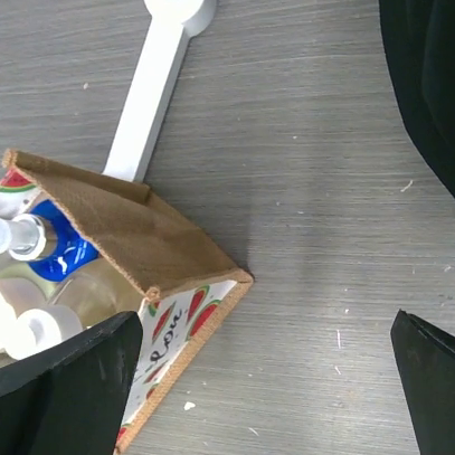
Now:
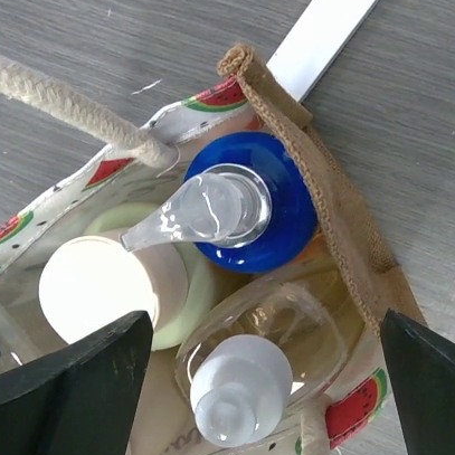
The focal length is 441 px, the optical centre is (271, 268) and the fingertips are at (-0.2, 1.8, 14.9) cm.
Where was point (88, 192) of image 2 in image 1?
out of view
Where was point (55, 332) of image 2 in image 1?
out of view
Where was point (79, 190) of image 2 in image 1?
out of view
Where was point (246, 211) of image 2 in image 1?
[21, 234]
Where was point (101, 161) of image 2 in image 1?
out of view
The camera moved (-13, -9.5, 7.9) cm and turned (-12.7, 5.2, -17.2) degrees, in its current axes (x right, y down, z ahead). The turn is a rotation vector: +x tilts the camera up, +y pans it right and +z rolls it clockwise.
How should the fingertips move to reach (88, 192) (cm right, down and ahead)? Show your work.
Same point in image 1: out of view, so can't triangulate
Depth ~ 17.2 cm
Right of the camera = (x - centre x) * depth / focal length = (88 - 271) * 17.2 / 441 = -7.1 cm
Down from the camera = (y - centre y) * depth / focal length = (192 - 268) * 17.2 / 441 = -3.0 cm
Offset = (right, down, depth) - fingertips = (-7.1, -3.0, 17.2) - (-0.2, 1.8, 14.9) = (-6.9, -4.8, 2.3) cm
Between the fingers? no
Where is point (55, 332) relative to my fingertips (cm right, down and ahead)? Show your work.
Same point in image 1: out of view, so can't triangulate
Depth ~ 17.5 cm
Right of the camera = (x - centre x) * depth / focal length = (55 - 271) * 17.5 / 441 = -8.6 cm
Down from the camera = (y - centre y) * depth / focal length = (332 - 268) * 17.5 / 441 = 2.5 cm
Offset = (right, down, depth) - fingertips = (-8.6, 2.5, 17.5) - (-0.2, 1.8, 14.9) = (-8.4, 0.7, 2.6) cm
Between the fingers? no
